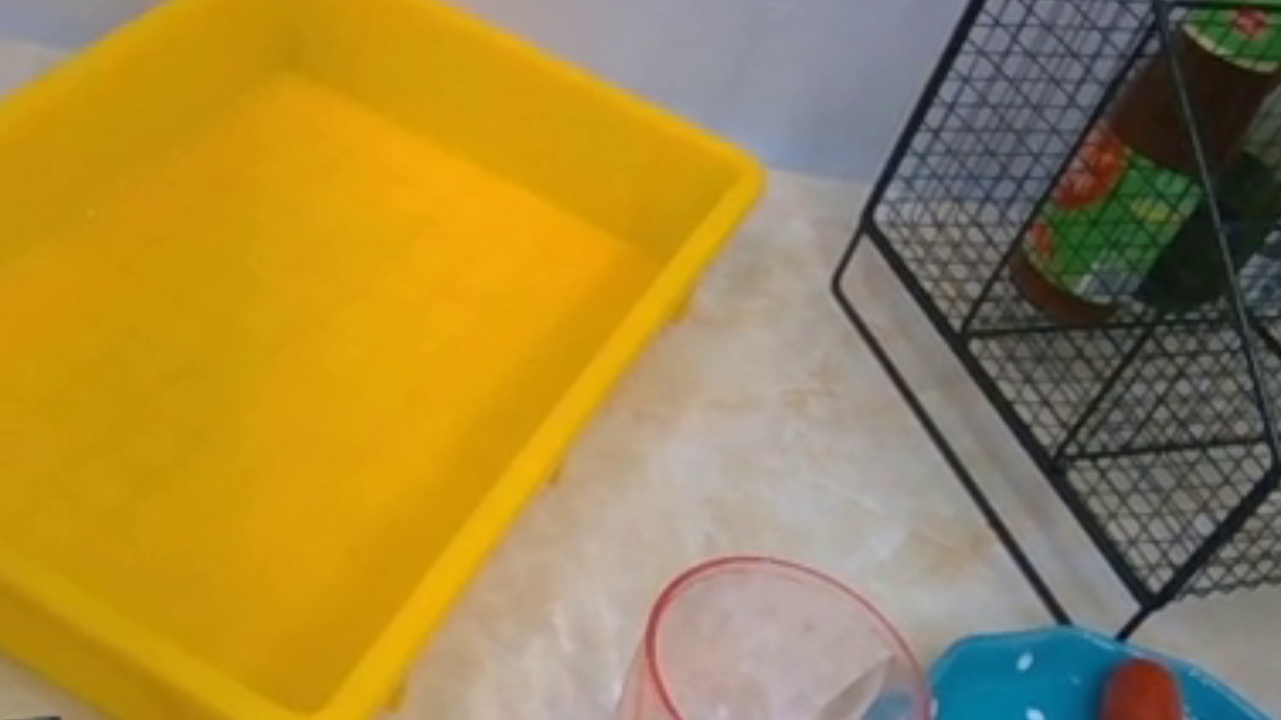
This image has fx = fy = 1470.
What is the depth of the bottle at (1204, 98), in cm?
58.1
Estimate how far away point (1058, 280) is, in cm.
63.5
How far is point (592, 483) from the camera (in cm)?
56.7
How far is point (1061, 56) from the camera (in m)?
0.72
